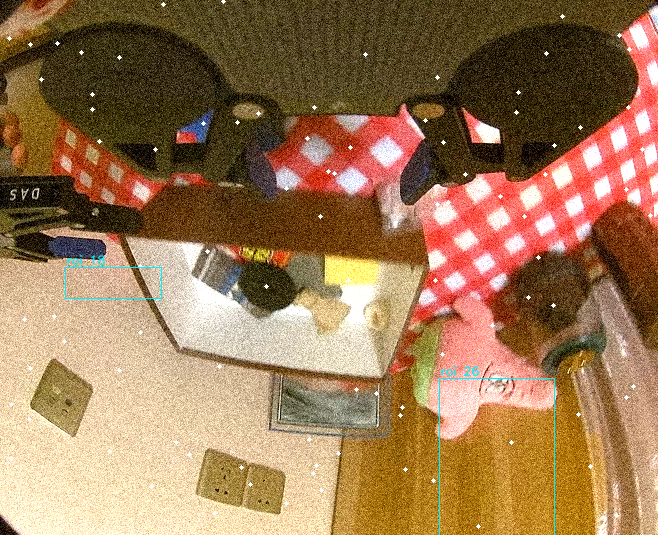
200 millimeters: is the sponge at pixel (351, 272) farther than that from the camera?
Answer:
yes
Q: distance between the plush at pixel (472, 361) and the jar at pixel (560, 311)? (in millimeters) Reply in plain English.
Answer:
Looks like 145 millimeters.
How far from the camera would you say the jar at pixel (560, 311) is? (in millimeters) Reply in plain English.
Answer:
Around 319 millimeters.
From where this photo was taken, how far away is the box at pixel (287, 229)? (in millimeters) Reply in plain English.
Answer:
Depth: 295 millimeters.
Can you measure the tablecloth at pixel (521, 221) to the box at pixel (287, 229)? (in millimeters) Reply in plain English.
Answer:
The distance is about 300 millimeters.
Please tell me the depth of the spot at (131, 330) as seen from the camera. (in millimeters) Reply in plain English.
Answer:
It's 417 millimeters away.
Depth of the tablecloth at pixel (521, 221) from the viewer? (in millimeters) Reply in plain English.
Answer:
The tablecloth at pixel (521, 221) sits about 353 millimeters away.
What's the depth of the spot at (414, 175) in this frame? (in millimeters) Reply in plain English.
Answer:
Roughly 116 millimeters.
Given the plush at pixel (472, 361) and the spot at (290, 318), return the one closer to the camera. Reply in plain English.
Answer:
The plush at pixel (472, 361) is closer to the camera.
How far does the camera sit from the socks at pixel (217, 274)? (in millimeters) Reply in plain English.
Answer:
Approximately 437 millimeters.
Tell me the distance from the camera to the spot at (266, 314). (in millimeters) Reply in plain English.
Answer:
The spot at (266, 314) sits about 469 millimeters away.
